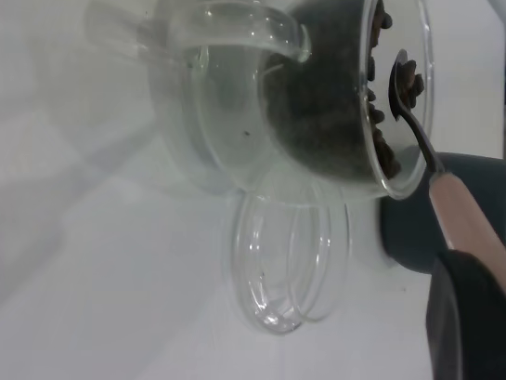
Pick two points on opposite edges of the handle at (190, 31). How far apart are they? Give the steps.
Physical size ≈ 7.4 cm
Opposite edges: (85, 31), (306, 32)
Size in the image = √((306 − 85)² + (32 − 31)²) = 221 px
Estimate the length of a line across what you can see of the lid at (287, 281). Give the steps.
Physical size ≈ 6.8 cm
Opposite edges: (282, 333), (295, 206)
Size in the image = √((295 − 282)² + (333 − 206)²) = 128 px
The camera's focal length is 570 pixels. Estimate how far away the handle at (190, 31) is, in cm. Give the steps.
Distance from the camera = focal length × physical size ÷ size in the image = 570 × 7.4 ÷ 221 = 19.1 cm
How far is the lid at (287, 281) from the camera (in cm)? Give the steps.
Distance from the camera = focal length × physical size ÷ size in the image = 570 × 6.8 ÷ 128 = 30.3 cm
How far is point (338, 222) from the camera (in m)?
0.368
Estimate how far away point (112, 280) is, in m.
0.201
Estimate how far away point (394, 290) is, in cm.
46.2
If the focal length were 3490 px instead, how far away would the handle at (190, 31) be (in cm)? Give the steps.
Distance from the camera = focal length × physical size ÷ size in the image = 3490 × 7.4 ÷ 221 = 116.9 cm
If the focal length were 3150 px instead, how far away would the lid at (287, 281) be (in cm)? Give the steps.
Distance from the camera = focal length × physical size ÷ size in the image = 3150 × 6.8 ÷ 128 = 167.3 cm
